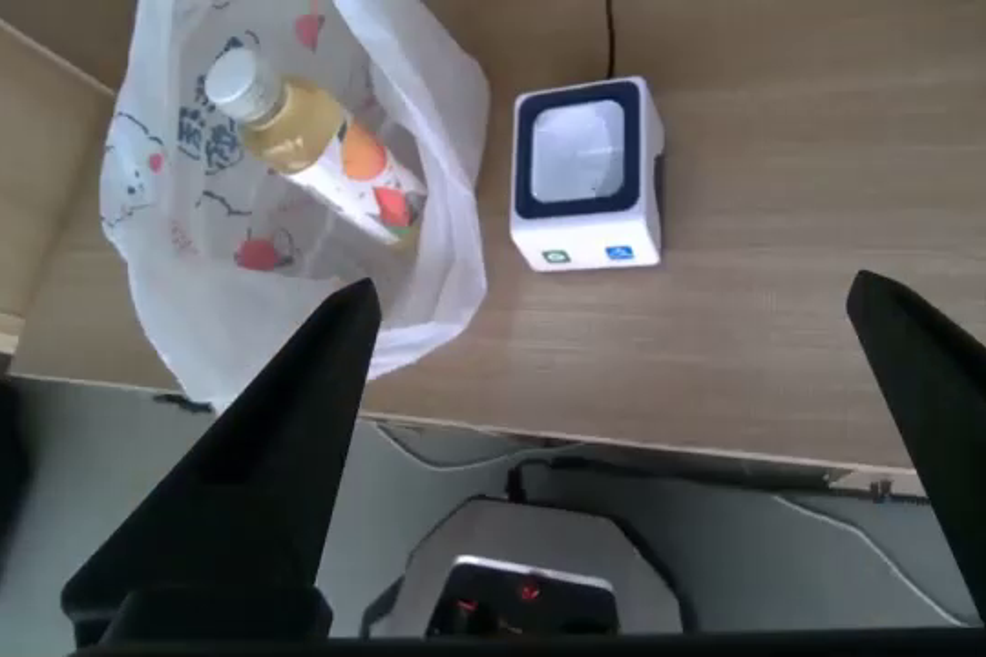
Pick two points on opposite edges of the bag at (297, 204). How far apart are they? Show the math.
True size ~ 23.9 cm
Edge pixels: (101, 204), (475, 204)
Apparent size = 475 - 101 = 374 px
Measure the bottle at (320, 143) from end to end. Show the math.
True size ~ 16.7 cm
Edge pixels: (210, 68), (421, 213)
Apparent size = sqrt((421 - 210)**2 + (213 - 68)**2) = 256 px
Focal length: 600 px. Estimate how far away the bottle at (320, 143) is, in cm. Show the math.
Depth = focal length * true size / apparent size = 600 * 16.7 / 256 = 39.1 cm
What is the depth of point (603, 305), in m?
0.418
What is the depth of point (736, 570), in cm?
98.3
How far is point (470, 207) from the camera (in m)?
0.414
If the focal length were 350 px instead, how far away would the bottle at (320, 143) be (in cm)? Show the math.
Depth = focal length * true size / apparent size = 350 * 16.7 / 256 = 22.8 cm
